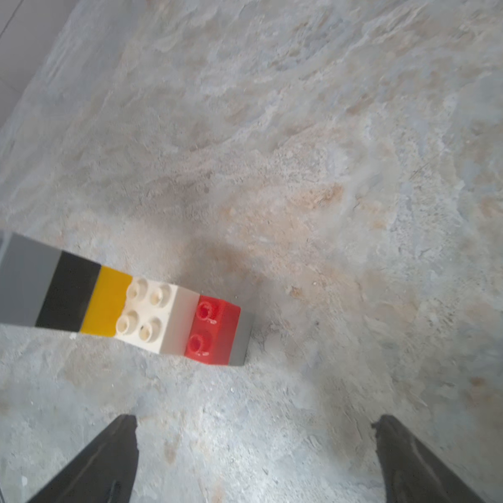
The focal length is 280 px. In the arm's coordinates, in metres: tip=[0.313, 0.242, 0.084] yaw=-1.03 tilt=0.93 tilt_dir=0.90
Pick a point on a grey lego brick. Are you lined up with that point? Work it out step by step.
Grey lego brick: at (247, 318)
Going straight down, the gripper lands at: (308, 413)
Error right in the image ≈ -0.033 m
Error up in the image ≈ 0.049 m
Image right, in the arm's axes = (cos(yaw), sin(yaw)) = (cos(-1.03), sin(-1.03)) = (0.515, -0.857)
Image up, in the arm's axes = (-sin(yaw), cos(yaw)) = (0.857, 0.515)
Move = error right * image right + error up * image up = -0.033 * (0.515, -0.857) + 0.049 * (0.857, 0.515) = (0.025, 0.054) m
Target = tip + move = (0.313, 0.242) + (0.025, 0.054) = (0.338, 0.296) m
Length of the move = sqrt(0.025^2 + 0.054^2) = 0.060 m
Lined up (within 0.02 m)? 0.060 >= 0.02, so no
